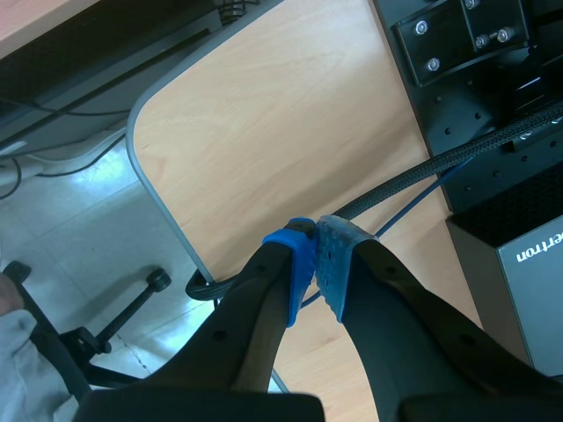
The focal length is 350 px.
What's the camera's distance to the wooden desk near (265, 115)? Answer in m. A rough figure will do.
0.30
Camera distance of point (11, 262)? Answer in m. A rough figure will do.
1.10
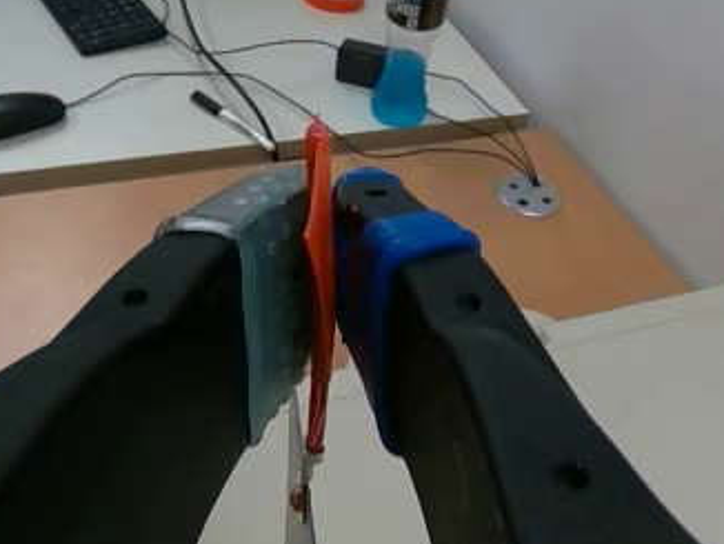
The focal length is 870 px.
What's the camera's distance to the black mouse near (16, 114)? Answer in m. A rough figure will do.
0.93
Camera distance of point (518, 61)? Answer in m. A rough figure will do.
1.13
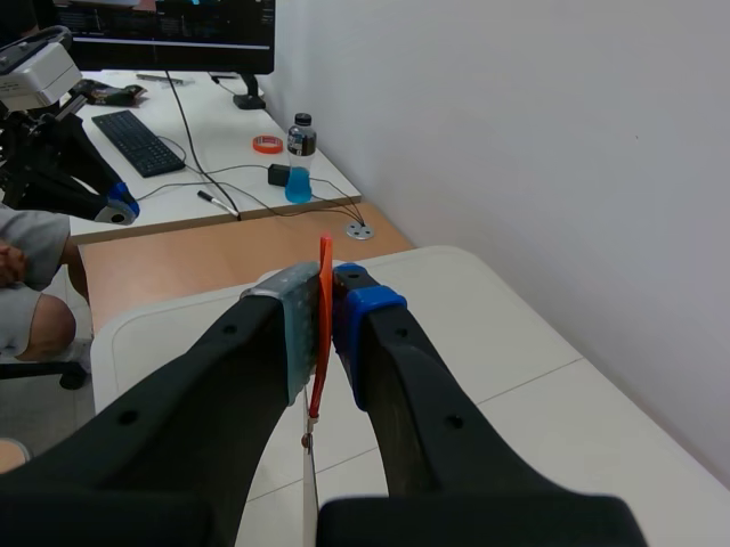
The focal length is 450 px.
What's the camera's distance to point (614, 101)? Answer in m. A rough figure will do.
0.61
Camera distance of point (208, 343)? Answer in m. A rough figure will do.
0.08
